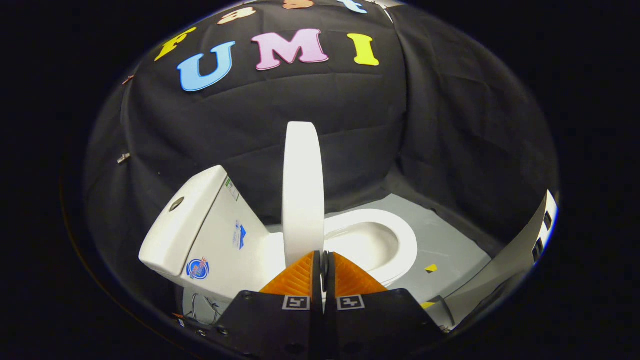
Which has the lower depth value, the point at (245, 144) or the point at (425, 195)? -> the point at (245, 144)
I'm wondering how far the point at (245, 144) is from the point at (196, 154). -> 11 in
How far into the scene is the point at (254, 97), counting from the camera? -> I'd say 24 in.
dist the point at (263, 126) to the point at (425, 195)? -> Best guess: 48 in.
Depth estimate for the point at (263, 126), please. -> Looks like 28 in.
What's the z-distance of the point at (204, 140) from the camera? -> It's 25 in away.
